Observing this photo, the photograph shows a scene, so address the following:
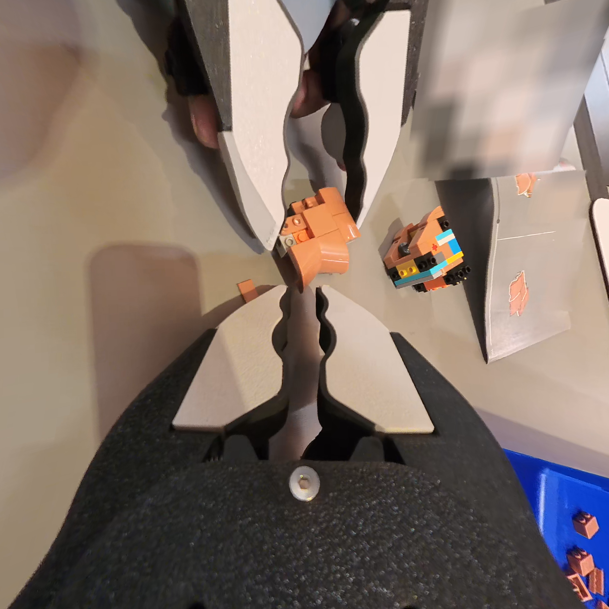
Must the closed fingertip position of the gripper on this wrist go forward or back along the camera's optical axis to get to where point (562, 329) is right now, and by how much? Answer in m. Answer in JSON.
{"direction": "forward", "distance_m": 0.101}

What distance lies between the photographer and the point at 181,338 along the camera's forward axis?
13.1 cm

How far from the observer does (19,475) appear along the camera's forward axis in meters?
0.103

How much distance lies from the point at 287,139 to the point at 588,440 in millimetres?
367

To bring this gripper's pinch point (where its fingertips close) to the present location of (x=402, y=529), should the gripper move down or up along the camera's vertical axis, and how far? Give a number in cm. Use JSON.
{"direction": "down", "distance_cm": 4.7}

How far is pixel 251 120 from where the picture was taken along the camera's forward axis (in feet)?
0.315

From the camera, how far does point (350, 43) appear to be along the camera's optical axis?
107mm

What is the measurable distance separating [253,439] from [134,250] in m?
0.113

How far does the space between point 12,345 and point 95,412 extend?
0.043m

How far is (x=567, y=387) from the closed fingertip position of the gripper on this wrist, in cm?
27.5

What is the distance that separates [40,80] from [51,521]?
20.1 centimetres

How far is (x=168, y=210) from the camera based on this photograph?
0.451 feet

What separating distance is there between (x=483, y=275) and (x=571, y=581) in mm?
237

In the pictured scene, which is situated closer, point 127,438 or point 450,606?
point 450,606

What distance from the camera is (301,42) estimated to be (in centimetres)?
9.1

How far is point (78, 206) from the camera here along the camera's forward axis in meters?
0.123

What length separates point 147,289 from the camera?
0.422ft

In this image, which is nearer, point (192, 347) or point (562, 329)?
point (192, 347)

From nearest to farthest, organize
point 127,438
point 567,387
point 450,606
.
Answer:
point 450,606, point 127,438, point 567,387

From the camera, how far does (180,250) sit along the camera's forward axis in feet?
0.449

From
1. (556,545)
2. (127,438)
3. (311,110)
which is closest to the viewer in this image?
(127,438)

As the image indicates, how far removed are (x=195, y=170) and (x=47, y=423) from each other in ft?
0.460

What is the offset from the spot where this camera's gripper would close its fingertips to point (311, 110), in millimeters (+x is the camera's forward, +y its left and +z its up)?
(7, -5, 106)

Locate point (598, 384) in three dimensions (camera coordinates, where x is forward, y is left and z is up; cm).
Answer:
(25.5, -29.3, -8.0)

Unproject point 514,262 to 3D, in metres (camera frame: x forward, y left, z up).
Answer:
(0.201, -0.165, 0.033)

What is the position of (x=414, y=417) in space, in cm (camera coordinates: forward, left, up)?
(6.7, -2.9, -2.9)
